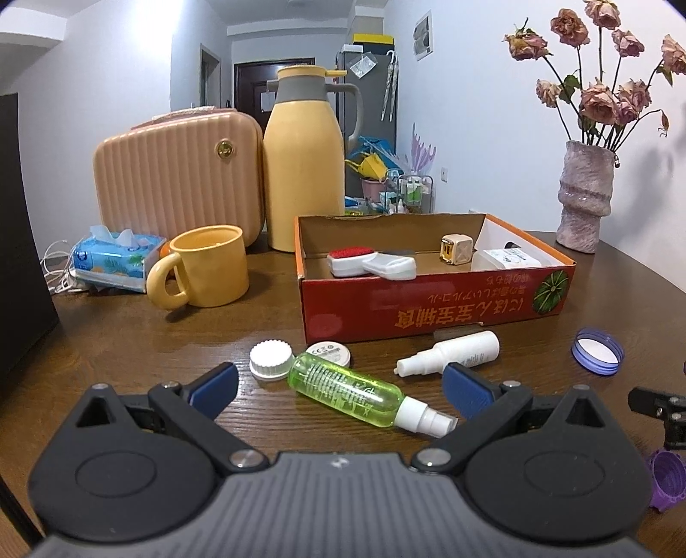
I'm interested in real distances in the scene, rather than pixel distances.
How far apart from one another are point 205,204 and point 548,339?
1.716ft

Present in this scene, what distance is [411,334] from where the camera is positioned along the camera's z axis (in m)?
0.319

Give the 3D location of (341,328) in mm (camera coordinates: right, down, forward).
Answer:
(0, 39, 301)

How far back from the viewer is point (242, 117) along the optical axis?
432 mm

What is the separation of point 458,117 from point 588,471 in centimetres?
191.8

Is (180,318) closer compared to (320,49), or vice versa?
(180,318)

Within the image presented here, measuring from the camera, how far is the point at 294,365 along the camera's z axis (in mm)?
240

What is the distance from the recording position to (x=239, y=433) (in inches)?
8.32

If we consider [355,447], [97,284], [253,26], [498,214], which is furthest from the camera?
[253,26]

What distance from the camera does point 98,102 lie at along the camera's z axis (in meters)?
1.905

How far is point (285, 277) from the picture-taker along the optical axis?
0.451 m

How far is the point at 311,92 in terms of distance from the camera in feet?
1.470

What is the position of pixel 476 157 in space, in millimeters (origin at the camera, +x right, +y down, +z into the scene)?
(692, -660, 1453)

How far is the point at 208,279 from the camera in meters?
0.356

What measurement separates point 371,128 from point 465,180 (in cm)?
157.4

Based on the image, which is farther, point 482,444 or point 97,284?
point 97,284

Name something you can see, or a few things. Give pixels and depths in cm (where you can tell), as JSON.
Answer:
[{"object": "white cap", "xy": [271, 359], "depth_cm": 26.6}, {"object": "small round tin", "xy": [329, 353]}, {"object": "table", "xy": [128, 344], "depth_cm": 30.0}, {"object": "red box", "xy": [428, 296], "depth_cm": 29.7}, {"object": "white bottle", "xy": [450, 354], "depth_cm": 25.8}, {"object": "green bottle", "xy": [343, 389], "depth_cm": 22.0}]

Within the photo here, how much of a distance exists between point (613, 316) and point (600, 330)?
63 millimetres
